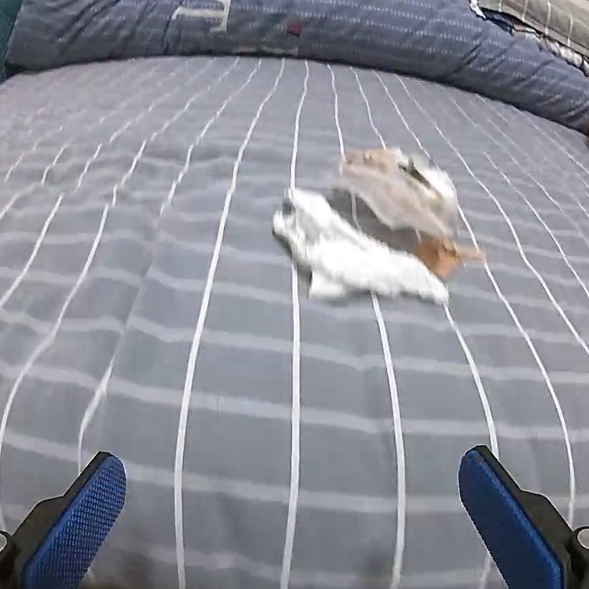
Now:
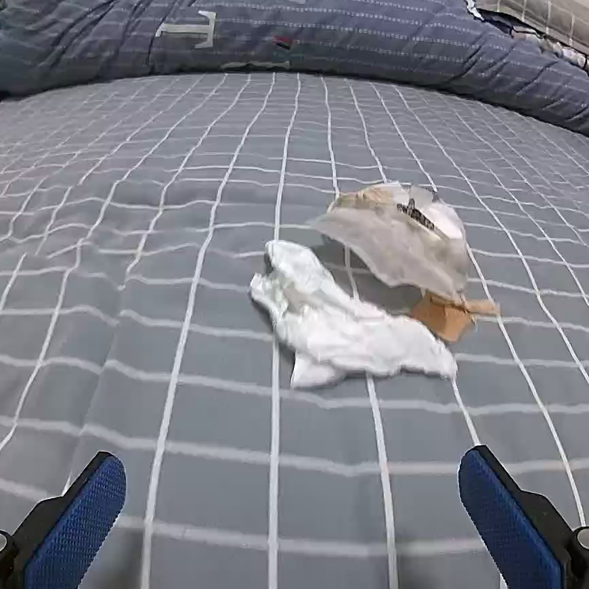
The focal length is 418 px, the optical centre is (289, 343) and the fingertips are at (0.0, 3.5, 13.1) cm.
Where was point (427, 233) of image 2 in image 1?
[424, 190]
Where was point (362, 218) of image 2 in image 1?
[368, 174]
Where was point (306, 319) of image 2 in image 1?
[321, 246]
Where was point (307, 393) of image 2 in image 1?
[322, 305]
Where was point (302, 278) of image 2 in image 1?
[318, 214]
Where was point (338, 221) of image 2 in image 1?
[346, 176]
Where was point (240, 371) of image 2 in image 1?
[265, 285]
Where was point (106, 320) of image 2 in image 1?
[145, 244]
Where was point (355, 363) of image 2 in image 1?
[363, 281]
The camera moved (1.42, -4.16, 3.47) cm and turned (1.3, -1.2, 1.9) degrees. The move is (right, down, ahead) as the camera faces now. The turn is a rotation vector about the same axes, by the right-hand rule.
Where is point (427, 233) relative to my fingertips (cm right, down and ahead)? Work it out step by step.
Match in image 1: (424, 190)
Lens distortion: too large to triangulate
Depth ≈ 25.4 cm
Right of the camera ≈ 8.9 cm
Down from the camera ≈ -7.2 cm
From the fingertips = (right, down, depth) - fingertips = (8.9, -7.2, 25.4) - (0.0, 3.5, 13.1) = (8.9, -10.7, 12.3) cm
Between the fingers? no
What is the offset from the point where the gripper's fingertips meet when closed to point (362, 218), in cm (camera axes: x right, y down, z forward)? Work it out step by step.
Match in image 1: (368, 174)
Lens distortion: too large to triangulate
Depth ≈ 25.1 cm
Right of the camera ≈ 4.6 cm
Down from the camera ≈ -7.9 cm
From the fingertips = (right, down, depth) - fingertips = (4.6, -7.9, 25.1) - (0.0, 3.5, 13.1) = (4.6, -11.4, 12.0) cm
Between the fingers? no
